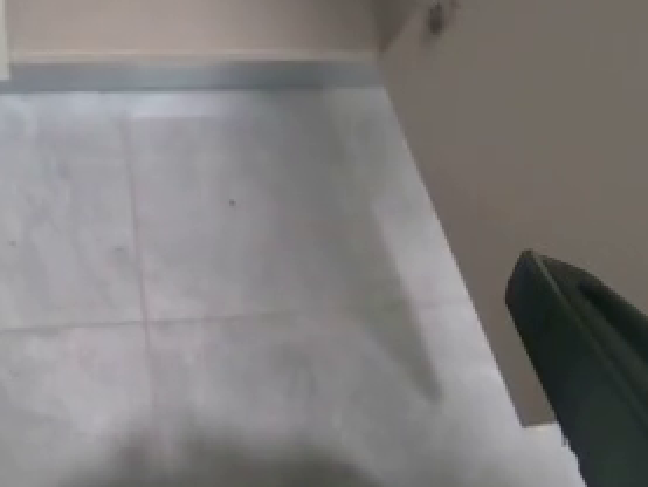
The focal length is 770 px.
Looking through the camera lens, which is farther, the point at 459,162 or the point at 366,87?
the point at 366,87

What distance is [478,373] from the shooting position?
2.960 ft

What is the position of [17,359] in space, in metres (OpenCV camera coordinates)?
(-0.313, 0.118, 0.723)

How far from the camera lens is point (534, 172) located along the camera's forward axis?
648 mm

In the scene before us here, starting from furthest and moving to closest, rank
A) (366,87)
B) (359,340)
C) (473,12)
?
(366,87) → (359,340) → (473,12)

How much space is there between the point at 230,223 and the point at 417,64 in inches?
10.13

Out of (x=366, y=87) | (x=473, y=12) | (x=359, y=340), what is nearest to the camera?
(x=473, y=12)

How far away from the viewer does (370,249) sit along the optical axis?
0.91 metres

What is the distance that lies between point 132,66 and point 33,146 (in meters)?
0.15

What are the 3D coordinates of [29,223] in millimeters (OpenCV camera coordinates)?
(-316, -23, 773)

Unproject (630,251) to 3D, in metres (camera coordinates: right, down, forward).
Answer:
(0.210, 0.008, 0.572)

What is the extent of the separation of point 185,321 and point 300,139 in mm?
270

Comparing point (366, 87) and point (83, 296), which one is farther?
point (366, 87)

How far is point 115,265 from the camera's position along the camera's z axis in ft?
2.60

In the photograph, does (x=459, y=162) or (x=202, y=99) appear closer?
(x=459, y=162)

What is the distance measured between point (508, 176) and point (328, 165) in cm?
29.5

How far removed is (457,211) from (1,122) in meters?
0.49

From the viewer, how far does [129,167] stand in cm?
83.6

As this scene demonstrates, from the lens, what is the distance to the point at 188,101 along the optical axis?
891 mm

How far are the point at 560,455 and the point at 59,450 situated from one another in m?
0.57

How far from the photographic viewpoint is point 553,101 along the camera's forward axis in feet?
2.07

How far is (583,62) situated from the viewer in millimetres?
604

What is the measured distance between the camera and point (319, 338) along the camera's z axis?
0.84 m
